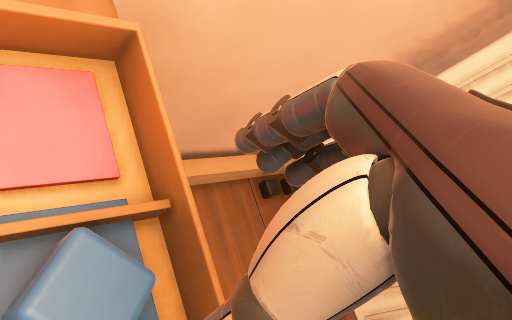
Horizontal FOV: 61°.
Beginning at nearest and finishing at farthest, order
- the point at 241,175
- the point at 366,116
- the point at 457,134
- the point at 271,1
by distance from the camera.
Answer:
the point at 457,134 → the point at 366,116 → the point at 271,1 → the point at 241,175

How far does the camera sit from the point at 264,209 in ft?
4.801

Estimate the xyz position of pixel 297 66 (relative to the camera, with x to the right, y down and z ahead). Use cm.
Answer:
(8.9, -20.1, 92.7)

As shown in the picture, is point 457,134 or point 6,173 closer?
point 457,134

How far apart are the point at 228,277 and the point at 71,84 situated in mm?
1061

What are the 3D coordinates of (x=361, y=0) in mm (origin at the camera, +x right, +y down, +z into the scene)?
(185, -280, 757)

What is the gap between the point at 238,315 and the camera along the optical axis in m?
0.093

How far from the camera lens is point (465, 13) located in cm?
95.8

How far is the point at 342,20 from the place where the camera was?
80.2 cm

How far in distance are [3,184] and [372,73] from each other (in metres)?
0.202

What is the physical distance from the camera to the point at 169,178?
0.268 metres

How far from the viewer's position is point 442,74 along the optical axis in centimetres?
103.8

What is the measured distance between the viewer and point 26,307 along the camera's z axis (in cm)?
17.8

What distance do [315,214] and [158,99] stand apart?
0.695 feet

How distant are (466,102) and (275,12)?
2.182 feet

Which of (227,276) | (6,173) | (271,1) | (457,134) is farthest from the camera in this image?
(227,276)

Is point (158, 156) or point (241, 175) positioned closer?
point (158, 156)

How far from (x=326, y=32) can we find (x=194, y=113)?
34.5cm

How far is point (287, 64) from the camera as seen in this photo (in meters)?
0.901

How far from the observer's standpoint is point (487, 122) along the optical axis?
0.067 metres

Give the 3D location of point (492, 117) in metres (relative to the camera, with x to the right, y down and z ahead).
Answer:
(0.038, -0.007, 0.069)

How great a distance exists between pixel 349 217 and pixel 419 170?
0.015 m
